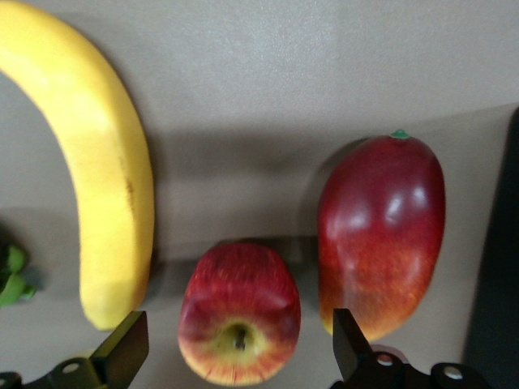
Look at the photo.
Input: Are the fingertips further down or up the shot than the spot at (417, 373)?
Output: The fingertips are further up in the shot.
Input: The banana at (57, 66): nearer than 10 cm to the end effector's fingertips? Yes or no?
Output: no
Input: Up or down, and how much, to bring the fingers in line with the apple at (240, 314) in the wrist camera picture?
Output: You need 0.7 cm up.
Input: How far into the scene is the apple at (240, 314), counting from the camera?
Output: About 15.3 cm from the camera.
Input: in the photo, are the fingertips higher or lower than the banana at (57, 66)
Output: In the photo, the fingertips appear lower than the banana at (57, 66).
